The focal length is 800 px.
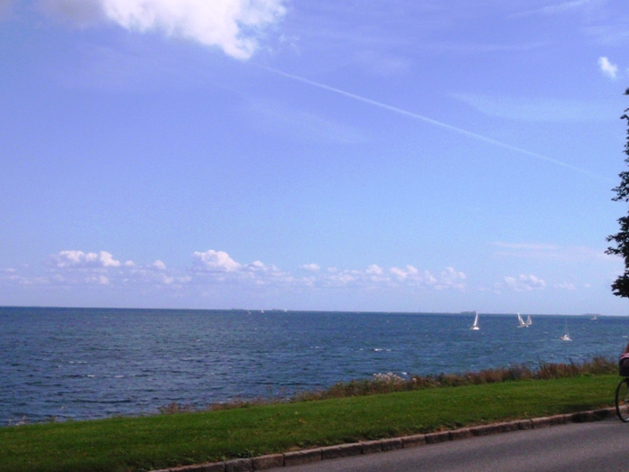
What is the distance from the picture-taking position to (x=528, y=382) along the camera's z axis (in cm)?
2092

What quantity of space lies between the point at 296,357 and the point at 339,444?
48.8 m

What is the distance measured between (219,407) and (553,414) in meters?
7.69

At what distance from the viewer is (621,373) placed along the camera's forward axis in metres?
14.2

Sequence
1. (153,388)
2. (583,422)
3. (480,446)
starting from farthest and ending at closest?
(153,388) → (583,422) → (480,446)

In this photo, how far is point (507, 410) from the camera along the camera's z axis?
46.7 feet

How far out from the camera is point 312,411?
14.4 metres

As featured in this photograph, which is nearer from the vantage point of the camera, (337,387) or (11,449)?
(11,449)

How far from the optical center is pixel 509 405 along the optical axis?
14798 mm

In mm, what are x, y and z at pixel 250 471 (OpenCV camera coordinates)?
(-784, 2892, 9812)

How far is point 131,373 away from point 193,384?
29.3ft

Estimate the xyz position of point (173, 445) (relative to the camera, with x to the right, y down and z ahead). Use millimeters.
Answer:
(-1842, 2746, 10521)

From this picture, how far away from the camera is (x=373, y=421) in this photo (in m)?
12.8

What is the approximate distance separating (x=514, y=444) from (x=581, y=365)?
16.6 metres

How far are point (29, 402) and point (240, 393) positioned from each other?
8721 millimetres

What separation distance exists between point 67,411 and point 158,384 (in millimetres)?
10035

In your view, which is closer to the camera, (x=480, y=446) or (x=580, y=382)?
(x=480, y=446)

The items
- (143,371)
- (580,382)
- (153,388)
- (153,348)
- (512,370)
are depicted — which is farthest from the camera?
(153,348)

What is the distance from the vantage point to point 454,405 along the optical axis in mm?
14770

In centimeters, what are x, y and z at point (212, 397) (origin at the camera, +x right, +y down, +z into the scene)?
(-427, 678, 3364)

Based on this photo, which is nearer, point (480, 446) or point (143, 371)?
point (480, 446)

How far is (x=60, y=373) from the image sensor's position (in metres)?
47.8

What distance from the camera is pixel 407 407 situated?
14.6 meters
